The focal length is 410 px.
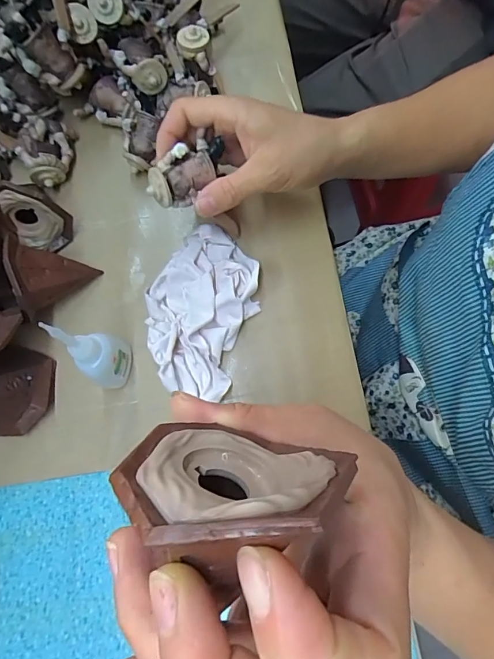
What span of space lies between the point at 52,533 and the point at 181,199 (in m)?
0.244

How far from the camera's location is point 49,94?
1.234ft

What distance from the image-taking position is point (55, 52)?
32.1 centimetres

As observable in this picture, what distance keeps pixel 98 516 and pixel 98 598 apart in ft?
0.157

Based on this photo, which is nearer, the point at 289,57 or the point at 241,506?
the point at 241,506

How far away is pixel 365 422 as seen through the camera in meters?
0.288

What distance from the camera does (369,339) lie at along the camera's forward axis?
0.421m

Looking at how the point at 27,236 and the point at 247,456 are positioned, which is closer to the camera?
the point at 247,456

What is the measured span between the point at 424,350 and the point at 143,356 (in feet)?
0.773

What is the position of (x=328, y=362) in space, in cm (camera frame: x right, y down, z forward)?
(6.2, 2.5, 30.8)

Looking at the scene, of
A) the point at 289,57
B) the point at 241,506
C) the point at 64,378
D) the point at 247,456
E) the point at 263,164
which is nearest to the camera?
the point at 241,506

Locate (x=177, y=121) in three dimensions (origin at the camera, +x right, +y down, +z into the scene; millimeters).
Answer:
(-47, -142, 275)

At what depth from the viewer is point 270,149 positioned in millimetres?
264

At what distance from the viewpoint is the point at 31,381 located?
0.297 metres

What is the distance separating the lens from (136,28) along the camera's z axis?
1.192 ft

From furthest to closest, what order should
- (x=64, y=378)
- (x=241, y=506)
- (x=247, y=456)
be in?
1. (x=64, y=378)
2. (x=247, y=456)
3. (x=241, y=506)

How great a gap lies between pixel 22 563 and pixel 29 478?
5.2 cm

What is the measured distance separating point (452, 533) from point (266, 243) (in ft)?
0.775

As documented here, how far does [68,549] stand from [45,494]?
40 mm

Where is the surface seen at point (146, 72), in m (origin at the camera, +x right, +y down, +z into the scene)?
(-0.083, -0.212, 0.331)

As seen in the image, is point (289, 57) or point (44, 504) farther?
point (289, 57)

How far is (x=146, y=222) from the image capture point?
1.129 ft

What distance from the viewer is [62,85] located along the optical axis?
0.341m
